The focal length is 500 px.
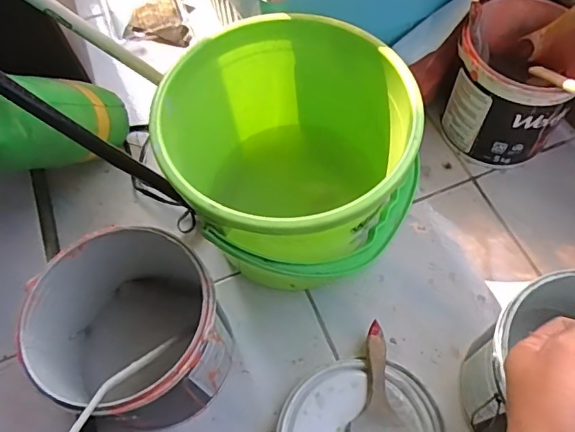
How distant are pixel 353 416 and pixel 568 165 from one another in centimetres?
50.5

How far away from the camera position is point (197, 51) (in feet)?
1.875

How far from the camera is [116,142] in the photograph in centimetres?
77.3

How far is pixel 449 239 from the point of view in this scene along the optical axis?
0.714 m

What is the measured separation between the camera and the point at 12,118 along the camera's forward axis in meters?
0.583

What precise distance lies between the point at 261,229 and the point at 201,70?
9.19 inches

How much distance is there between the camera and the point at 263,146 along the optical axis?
0.750 metres

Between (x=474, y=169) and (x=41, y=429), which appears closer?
(x=41, y=429)

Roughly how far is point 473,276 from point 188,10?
2.405 feet

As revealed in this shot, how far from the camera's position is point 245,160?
0.745m

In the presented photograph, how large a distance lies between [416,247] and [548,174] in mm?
250

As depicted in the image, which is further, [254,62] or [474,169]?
[474,169]

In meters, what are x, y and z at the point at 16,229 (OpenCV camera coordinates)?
(-0.437, 0.020, 0.851)

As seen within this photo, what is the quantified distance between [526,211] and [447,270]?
6.32 inches

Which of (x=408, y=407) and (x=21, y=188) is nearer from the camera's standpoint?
(x=408, y=407)

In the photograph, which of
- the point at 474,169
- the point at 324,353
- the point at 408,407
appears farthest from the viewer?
the point at 474,169

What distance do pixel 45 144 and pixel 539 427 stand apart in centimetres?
61.6

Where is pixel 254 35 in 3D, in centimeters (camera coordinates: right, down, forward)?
(-3.9, -21.9, 60.1)

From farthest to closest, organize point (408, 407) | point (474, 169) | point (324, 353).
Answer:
point (474, 169) > point (324, 353) > point (408, 407)

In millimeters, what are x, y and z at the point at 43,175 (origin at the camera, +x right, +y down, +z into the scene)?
(-373, -64, 798)

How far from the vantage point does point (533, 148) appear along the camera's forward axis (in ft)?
2.351

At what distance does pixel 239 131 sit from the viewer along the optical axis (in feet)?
2.328

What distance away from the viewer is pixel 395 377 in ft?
2.014
